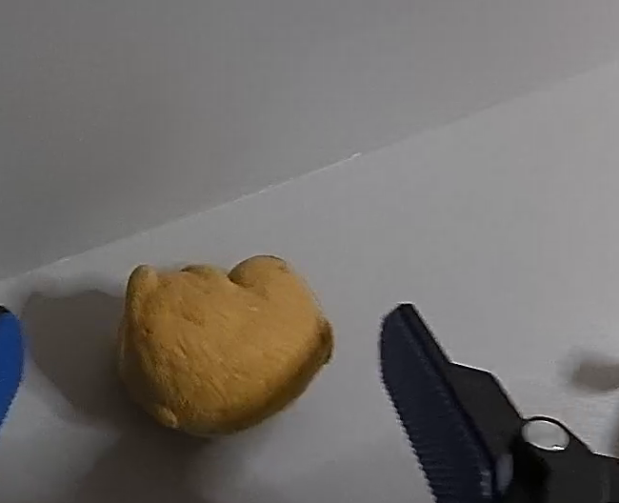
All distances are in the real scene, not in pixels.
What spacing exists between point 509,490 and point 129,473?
0.083m

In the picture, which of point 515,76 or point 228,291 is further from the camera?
point 515,76

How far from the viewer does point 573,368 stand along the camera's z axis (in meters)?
0.161

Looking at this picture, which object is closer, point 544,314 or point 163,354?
point 163,354

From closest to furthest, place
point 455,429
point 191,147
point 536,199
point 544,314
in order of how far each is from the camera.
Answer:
point 455,429 → point 191,147 → point 544,314 → point 536,199

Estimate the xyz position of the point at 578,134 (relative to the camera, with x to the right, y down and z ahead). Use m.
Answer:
(0.109, -0.042, 0.214)

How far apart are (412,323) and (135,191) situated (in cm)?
7.2

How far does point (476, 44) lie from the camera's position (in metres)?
0.166

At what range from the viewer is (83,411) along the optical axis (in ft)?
0.412

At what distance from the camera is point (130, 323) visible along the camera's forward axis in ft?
0.372

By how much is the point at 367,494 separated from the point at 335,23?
108mm

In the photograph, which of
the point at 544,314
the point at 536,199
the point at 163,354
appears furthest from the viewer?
the point at 536,199

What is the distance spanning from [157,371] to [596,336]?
13.3cm

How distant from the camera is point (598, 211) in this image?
0.195 m

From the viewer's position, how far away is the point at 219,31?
10.8 cm

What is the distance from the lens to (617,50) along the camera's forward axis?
243mm

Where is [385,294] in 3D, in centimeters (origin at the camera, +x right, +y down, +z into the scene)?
(2.1, 1.2, 16.0)

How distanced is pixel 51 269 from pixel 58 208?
0.90 inches

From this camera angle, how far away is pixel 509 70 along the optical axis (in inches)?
7.58

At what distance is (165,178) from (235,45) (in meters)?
0.040

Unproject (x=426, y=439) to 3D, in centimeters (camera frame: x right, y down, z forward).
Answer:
(2.1, 3.3, 9.8)

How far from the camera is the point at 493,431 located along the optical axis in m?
0.083

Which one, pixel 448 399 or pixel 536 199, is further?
pixel 536 199
